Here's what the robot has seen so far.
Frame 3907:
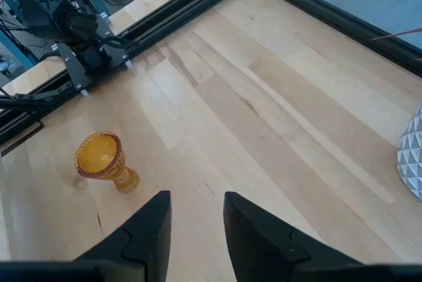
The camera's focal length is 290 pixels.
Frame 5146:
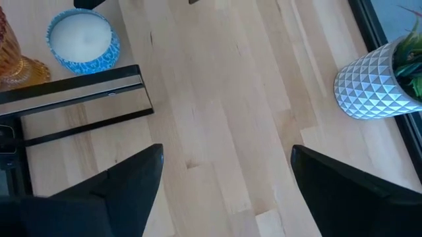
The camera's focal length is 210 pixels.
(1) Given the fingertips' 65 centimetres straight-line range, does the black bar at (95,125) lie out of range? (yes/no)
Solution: No.
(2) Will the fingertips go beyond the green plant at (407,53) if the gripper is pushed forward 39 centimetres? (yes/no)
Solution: Yes.
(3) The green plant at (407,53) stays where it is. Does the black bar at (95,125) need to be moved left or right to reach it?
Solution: Right.
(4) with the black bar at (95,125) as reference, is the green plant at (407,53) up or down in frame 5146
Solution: Up.
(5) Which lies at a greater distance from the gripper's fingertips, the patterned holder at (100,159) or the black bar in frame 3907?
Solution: The black bar.
